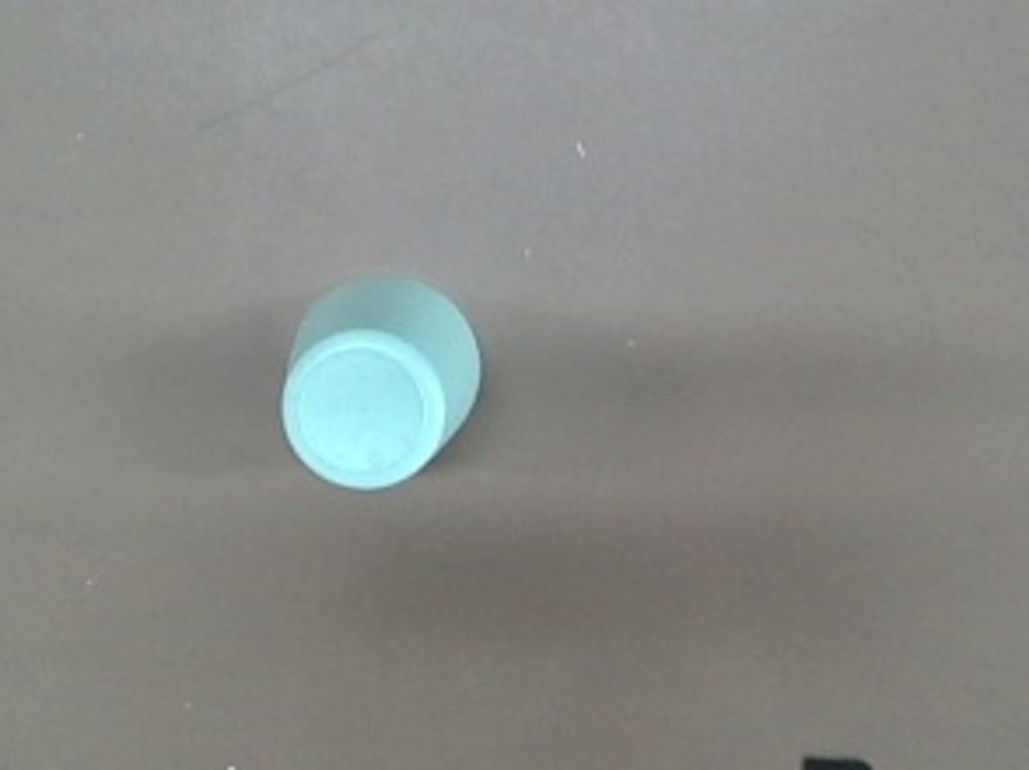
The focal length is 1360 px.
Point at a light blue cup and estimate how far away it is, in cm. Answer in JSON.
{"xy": [383, 376], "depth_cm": 45.7}
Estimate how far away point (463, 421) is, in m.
0.548
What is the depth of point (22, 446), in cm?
55.4
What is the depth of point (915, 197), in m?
0.536
